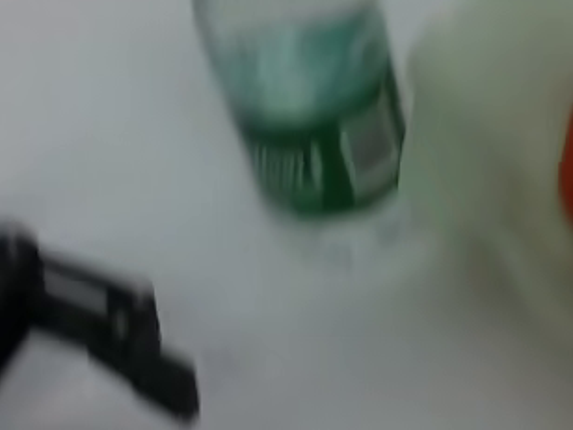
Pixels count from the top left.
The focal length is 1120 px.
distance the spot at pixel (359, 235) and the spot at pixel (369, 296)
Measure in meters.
0.024 meters
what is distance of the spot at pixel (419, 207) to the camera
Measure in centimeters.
42.8 centimeters
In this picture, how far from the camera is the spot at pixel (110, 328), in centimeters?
30.7 centimeters
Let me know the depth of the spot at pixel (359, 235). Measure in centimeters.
39.6 centimeters
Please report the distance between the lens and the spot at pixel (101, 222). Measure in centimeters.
46.2 centimeters
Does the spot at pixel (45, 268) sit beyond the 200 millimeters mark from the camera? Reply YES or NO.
YES
